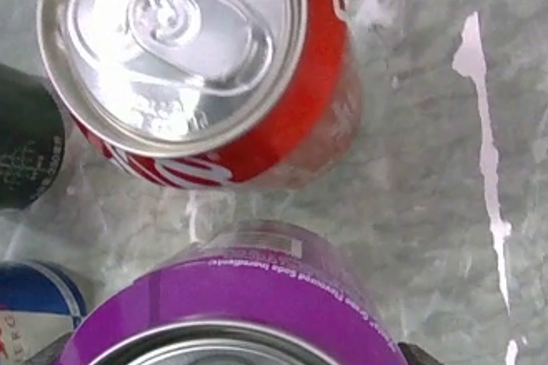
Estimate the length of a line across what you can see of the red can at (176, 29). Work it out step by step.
Real span ≈ 6.2 cm
Opposite edges: (39, 29), (347, 29)
Span in the image = 347 - 39 = 308 px
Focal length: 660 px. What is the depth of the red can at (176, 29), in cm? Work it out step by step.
Distance = focal length × real span / span in the image = 660 × 6.2 / 308 = 13.3 cm
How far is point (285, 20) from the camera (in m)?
0.121
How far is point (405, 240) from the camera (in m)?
0.232
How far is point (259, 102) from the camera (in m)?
0.122
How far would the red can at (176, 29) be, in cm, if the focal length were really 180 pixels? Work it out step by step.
Distance = focal length × real span / span in the image = 180 × 6.2 / 308 = 3.6 cm
